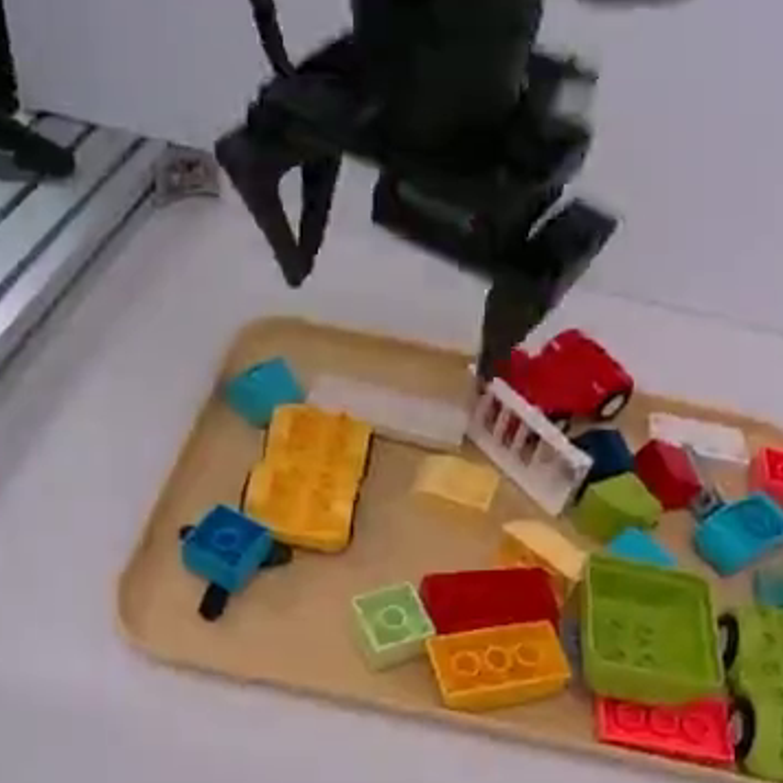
Estimate the green box-like block at (648, 619)'s real width, not how big it looks in the image.
about 0.062 m

Tell me the distance between the camera and the green box-like block at (648, 619).
about 0.434 m

For this image, determine the depth of the pale yellow block at (455, 479).
about 0.485 m

What distance is there between the green box-like block at (648, 619) and the pale yellow block at (455, 479)?
about 0.129 m

